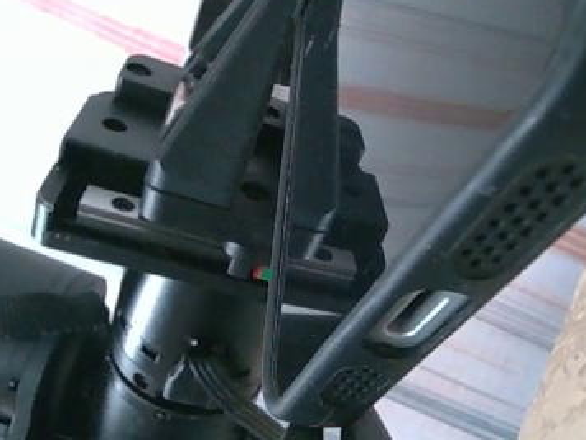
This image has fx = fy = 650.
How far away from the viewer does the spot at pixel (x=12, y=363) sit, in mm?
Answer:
218 mm
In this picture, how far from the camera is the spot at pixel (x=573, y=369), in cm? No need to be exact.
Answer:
57 cm
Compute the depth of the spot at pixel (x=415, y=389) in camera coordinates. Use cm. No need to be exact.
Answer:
69 cm
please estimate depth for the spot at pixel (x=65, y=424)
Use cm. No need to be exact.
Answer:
23 cm
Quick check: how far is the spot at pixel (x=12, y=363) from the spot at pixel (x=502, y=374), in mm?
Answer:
583 mm
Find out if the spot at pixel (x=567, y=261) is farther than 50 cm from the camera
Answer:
Yes
